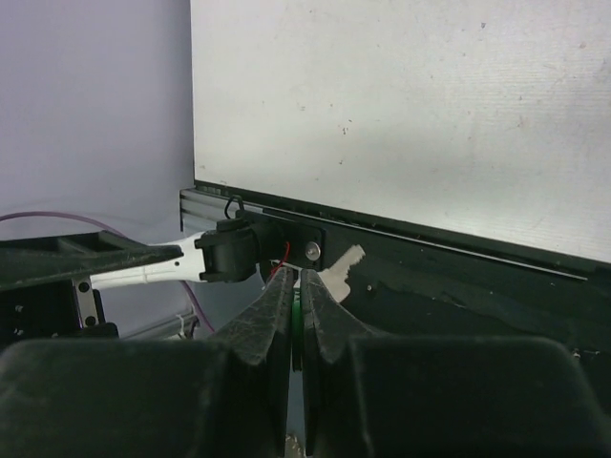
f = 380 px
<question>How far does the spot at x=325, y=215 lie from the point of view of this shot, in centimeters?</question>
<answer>The spot at x=325, y=215 sits 56.7 centimeters from the camera.</answer>
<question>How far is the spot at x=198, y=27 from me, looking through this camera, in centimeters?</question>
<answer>The distance between the lens and the spot at x=198, y=27 is 68.7 centimeters.</answer>
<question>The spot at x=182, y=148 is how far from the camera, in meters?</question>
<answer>In camera coordinates, the spot at x=182, y=148 has a depth of 0.784 meters.</answer>
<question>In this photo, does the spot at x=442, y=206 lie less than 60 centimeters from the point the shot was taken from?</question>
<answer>Yep.</answer>
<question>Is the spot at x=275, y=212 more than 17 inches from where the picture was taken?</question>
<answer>Yep.</answer>
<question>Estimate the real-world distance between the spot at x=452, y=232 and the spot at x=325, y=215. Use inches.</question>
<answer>The segment joining the spot at x=452, y=232 and the spot at x=325, y=215 has a length of 7.5 inches.</answer>
